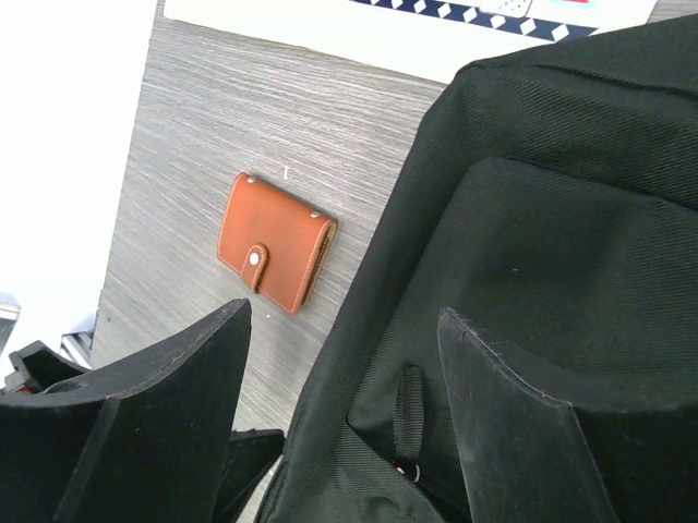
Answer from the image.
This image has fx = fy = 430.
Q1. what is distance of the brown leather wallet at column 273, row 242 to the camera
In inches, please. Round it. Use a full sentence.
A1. The estimated depth of the brown leather wallet at column 273, row 242 from the camera is 13 inches.

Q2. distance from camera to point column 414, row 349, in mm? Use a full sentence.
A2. From the viewpoint of this photo, point column 414, row 349 is 180 millimetres away.

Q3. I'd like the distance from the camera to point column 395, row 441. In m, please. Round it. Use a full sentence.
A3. Relative to the camera, point column 395, row 441 sits at a depth of 0.19 metres.

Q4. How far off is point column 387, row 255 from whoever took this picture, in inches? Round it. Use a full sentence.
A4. Point column 387, row 255 sits 7 inches from the camera.

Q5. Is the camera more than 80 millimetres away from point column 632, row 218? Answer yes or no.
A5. yes

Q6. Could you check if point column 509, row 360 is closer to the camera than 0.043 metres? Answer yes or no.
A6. no

